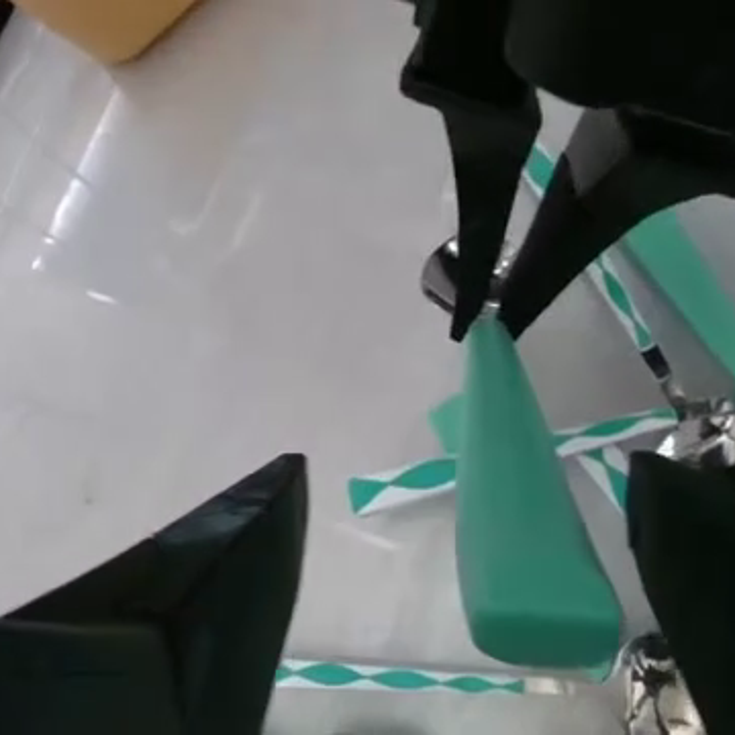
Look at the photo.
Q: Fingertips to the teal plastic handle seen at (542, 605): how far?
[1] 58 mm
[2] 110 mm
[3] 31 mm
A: 3
